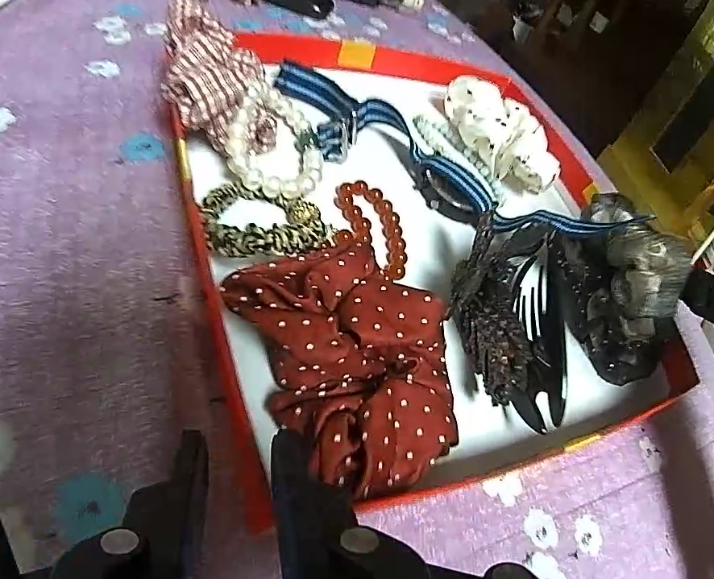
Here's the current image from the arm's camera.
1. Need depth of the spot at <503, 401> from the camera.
Roughly 188 millimeters.
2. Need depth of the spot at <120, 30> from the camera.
Roughly 288 millimeters.
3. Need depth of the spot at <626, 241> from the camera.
Roughly 206 millimeters.
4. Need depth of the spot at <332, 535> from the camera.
Roughly 80 millimeters.
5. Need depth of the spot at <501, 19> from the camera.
Roughly 2647 millimeters.
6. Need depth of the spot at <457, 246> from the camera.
Roughly 253 millimeters.
